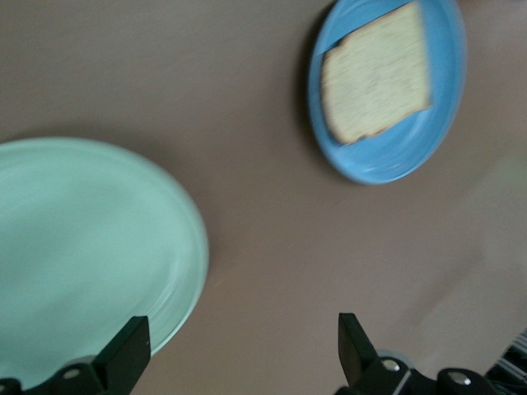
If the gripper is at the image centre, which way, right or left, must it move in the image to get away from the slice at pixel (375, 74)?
left
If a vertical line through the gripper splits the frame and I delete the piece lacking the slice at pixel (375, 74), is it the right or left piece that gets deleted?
left
